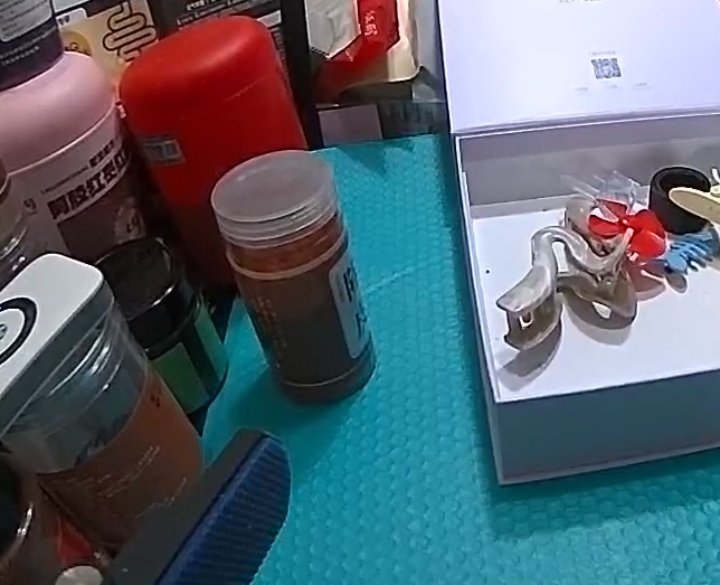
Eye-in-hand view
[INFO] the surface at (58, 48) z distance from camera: 37.0 cm
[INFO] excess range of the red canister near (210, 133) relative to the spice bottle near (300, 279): 6.5 cm
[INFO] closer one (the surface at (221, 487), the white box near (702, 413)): The surface at (221, 487)
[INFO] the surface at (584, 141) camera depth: 42.5 cm
